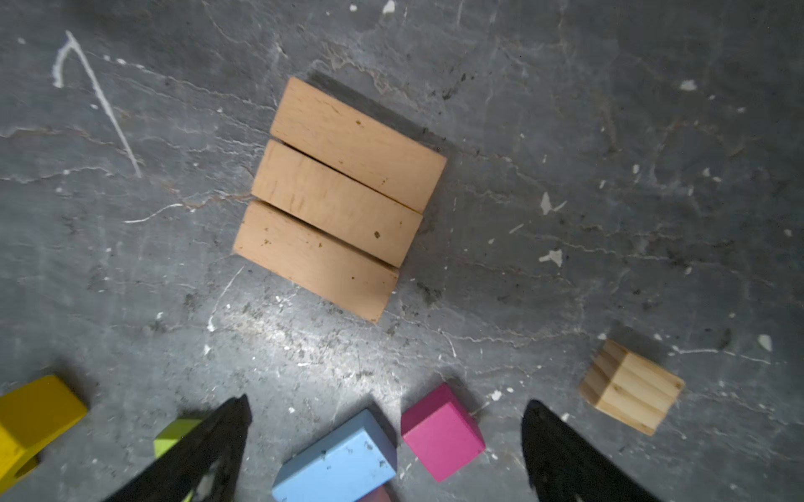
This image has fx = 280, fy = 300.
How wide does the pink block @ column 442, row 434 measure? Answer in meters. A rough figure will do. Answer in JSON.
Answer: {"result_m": 0.03}
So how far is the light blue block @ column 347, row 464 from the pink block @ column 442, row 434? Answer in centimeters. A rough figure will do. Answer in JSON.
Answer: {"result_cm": 5}
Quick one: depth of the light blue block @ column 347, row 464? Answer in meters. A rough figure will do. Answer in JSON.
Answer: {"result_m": 0.14}
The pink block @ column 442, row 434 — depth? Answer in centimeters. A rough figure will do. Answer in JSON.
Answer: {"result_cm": 13}
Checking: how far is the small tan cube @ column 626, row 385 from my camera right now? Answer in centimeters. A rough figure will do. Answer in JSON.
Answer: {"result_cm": 13}
